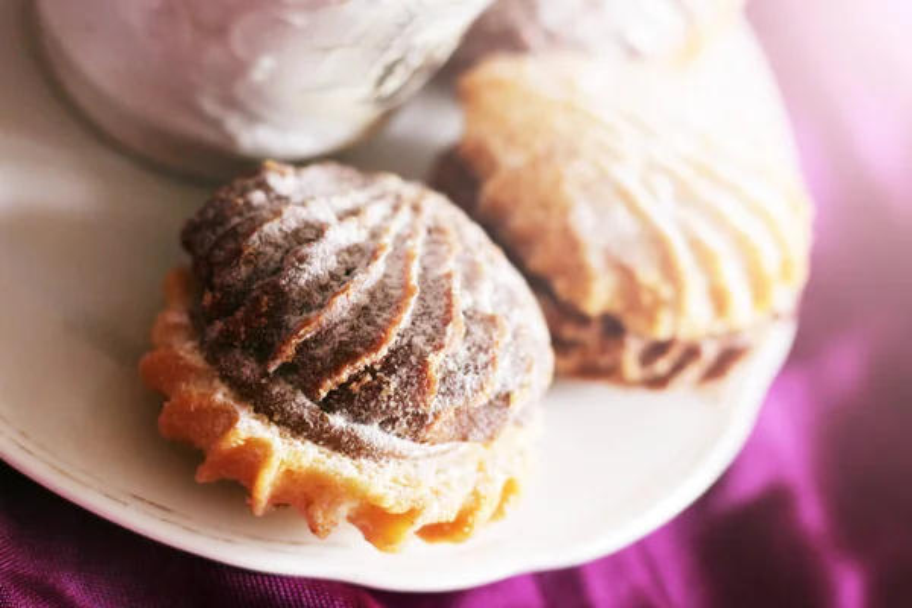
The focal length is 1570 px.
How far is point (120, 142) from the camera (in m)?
0.242
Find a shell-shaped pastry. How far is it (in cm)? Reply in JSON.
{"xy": [351, 354], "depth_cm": 20.2}
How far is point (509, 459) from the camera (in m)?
0.221
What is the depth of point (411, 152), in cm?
27.3
